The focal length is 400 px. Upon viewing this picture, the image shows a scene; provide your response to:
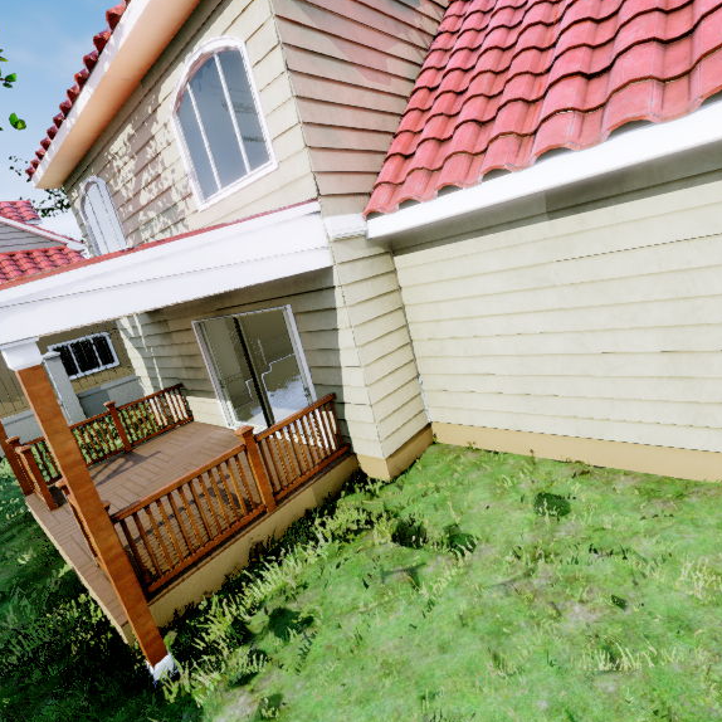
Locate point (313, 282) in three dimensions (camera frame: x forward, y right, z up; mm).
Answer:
(4919, -567, 964)

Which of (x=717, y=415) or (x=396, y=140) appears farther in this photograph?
(x=396, y=140)

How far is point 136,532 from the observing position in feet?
16.2

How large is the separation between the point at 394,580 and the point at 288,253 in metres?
3.33

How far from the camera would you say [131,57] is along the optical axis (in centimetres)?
533

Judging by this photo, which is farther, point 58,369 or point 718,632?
point 58,369

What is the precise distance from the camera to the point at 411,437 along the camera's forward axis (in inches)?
221

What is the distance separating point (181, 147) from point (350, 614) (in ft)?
20.3

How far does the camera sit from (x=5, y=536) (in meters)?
6.58

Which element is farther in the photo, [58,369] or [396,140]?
[58,369]

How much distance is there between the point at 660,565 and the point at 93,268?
4.85 meters

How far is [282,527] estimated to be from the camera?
15.4 ft

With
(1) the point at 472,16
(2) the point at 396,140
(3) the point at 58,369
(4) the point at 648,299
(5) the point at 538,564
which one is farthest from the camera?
(3) the point at 58,369

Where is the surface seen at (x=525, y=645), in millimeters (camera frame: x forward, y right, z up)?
(2766, 1131, -1951)

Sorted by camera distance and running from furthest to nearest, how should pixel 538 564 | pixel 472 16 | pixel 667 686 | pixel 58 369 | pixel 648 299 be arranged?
pixel 58 369
pixel 472 16
pixel 648 299
pixel 538 564
pixel 667 686

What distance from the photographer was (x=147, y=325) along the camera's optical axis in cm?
886

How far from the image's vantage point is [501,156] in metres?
3.60

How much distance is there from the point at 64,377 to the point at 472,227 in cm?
1262

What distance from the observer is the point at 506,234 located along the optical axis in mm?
4288

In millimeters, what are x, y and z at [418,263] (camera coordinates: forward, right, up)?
(5128, 744, 1256)

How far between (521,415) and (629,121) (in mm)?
3154

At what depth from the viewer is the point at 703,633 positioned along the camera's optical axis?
2.60 metres

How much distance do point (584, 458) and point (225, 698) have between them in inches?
162
